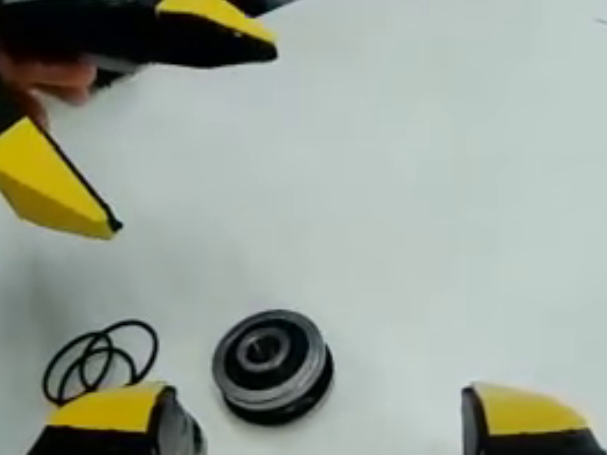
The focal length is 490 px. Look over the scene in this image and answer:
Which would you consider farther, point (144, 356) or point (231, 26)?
point (144, 356)

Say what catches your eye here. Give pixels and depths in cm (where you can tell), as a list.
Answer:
- wheel (271, 363): 16.3 cm
- rings (98, 363)

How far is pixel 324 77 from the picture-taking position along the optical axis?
404 millimetres

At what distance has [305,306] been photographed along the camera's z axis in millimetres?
208

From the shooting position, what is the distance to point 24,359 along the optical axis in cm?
22.4

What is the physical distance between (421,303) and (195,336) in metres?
0.10

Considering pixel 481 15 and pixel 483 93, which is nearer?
pixel 483 93

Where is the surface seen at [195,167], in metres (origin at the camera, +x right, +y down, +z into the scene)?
(-0.077, -0.042, 0.339)

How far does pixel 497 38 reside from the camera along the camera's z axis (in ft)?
1.23

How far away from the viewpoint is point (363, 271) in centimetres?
21.4

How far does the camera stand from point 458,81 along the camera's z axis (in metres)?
0.33

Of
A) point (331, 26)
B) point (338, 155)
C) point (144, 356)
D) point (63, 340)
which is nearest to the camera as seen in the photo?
point (144, 356)

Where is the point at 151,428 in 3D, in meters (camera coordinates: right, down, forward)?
(-0.031, 0.042, 0.091)

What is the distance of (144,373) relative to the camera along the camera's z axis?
0.20 meters

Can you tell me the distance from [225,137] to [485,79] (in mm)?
200

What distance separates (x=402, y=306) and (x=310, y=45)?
0.37 meters

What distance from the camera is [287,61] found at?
1.530 feet

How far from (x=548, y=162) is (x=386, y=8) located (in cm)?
37.6
